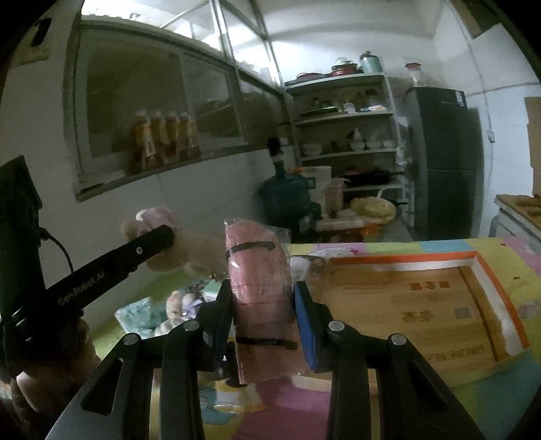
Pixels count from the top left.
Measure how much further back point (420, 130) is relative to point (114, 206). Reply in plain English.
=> 0.844 metres more distance.
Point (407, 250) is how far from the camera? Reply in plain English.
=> Somewhere near 0.361 metres.
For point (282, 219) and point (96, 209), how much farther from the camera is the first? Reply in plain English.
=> Around 0.737 metres deeper.
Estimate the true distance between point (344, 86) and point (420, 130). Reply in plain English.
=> I'd say 0.907 metres.
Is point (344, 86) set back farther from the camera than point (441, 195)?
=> yes
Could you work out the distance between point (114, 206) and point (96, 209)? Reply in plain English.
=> About 0.050 metres apart.
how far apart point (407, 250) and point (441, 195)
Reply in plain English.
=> I'd say 1.627 metres.
